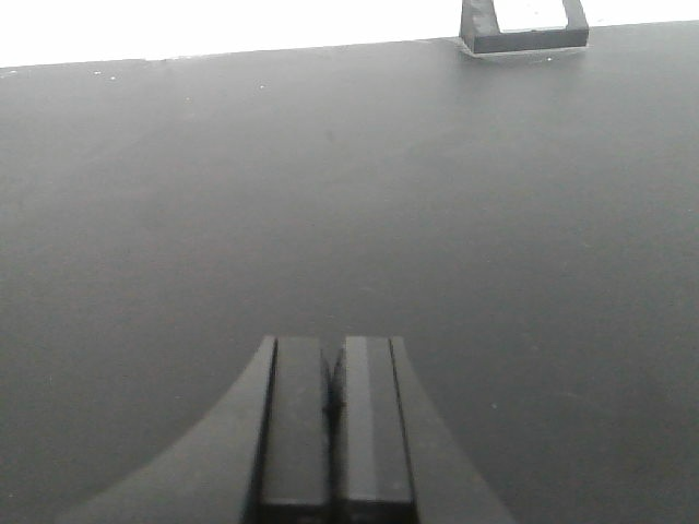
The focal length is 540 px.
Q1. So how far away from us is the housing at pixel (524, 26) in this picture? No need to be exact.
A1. 75 cm.

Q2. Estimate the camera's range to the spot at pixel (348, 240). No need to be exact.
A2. 39 cm.

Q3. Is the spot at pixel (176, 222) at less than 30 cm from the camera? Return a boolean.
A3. False

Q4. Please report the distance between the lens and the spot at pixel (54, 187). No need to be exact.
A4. 49 cm.

